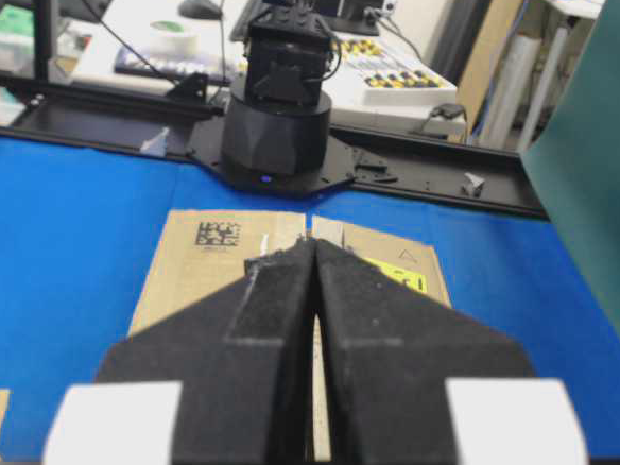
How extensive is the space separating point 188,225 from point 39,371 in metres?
0.151

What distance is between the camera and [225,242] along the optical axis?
0.485 metres

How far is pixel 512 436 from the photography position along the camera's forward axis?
0.079 meters

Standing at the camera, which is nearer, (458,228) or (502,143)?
(458,228)

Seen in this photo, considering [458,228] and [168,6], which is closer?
[458,228]

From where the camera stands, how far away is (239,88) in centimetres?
78.5

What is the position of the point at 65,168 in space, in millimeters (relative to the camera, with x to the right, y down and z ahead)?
(-269, -71, 760)

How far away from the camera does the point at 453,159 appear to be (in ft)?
3.215

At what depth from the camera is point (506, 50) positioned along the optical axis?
2.893 metres

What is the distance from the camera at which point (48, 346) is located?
524 millimetres

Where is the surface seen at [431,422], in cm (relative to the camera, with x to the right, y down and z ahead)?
(1.4, 2.2, 8.0)

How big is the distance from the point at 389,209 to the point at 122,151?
32.0cm

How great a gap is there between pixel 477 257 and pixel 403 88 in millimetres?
579

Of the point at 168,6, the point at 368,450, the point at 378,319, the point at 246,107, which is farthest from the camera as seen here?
the point at 168,6

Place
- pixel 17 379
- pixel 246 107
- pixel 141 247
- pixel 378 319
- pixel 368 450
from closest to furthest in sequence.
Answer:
pixel 368 450
pixel 378 319
pixel 17 379
pixel 141 247
pixel 246 107

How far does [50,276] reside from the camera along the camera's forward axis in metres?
0.596

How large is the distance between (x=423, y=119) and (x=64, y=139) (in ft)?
2.128

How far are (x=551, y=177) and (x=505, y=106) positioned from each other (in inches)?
86.52

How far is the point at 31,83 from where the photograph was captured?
3.033 feet

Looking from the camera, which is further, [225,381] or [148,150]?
[148,150]

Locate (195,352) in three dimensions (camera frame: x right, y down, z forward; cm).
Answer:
(-1.6, 1.7, 9.5)

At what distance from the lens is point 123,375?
0.088 m

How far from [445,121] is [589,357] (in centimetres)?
67.9
